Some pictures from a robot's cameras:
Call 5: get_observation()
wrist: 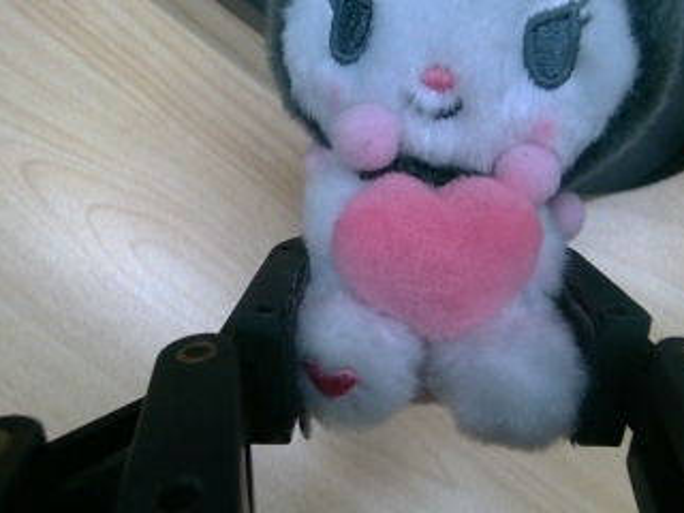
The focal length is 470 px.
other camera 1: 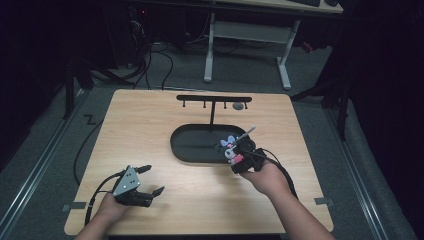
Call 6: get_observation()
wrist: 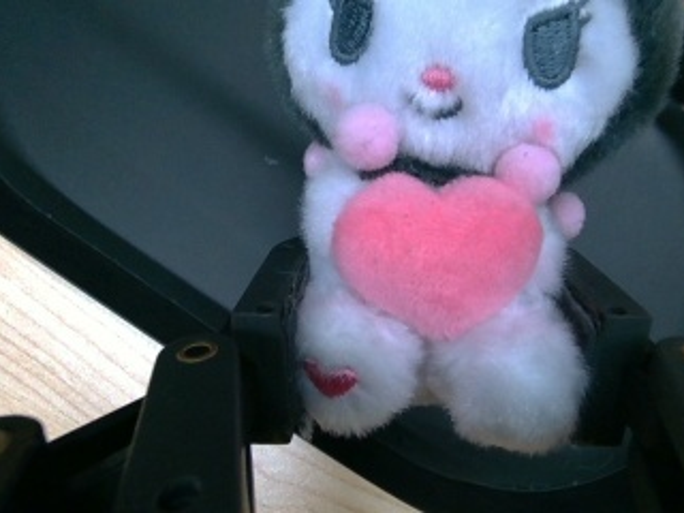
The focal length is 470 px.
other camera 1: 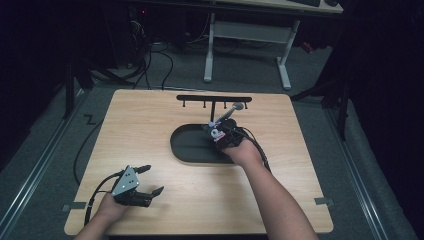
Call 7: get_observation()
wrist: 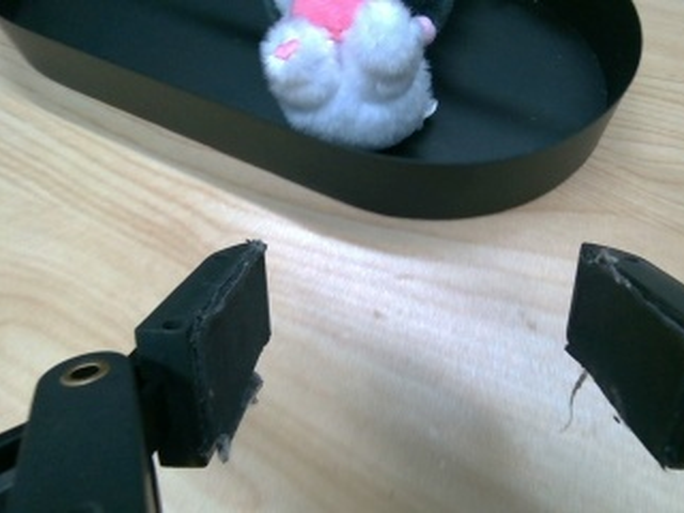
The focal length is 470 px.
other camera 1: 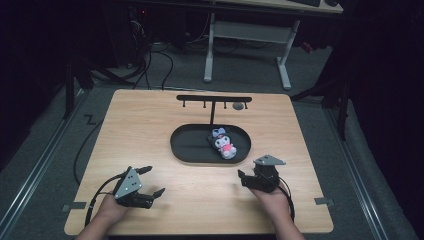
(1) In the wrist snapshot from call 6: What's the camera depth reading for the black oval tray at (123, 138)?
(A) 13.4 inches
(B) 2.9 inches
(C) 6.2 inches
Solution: C
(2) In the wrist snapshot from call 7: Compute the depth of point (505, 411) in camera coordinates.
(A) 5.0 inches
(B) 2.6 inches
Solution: A
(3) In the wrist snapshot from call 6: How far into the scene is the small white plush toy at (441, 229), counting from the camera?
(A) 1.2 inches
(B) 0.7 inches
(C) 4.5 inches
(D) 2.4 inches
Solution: D
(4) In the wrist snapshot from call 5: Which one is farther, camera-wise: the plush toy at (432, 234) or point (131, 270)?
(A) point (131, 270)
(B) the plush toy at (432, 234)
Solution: A
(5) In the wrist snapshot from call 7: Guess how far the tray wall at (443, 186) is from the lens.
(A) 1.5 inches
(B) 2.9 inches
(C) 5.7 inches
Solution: C
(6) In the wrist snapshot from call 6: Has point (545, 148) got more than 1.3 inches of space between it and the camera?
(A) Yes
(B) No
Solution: A
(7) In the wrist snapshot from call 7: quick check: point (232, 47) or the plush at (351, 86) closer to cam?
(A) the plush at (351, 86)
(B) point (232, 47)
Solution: A
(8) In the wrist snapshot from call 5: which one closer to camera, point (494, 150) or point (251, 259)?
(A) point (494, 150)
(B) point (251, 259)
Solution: A
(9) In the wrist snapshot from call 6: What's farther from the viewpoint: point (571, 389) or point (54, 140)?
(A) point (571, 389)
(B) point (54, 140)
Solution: B
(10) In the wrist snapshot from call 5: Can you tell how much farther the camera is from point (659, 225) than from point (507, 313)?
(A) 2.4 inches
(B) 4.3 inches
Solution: B
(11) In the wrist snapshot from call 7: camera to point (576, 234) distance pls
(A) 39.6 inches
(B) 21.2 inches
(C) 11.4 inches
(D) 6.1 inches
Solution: D
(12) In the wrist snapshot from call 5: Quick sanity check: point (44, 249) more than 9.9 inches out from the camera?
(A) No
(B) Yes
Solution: A
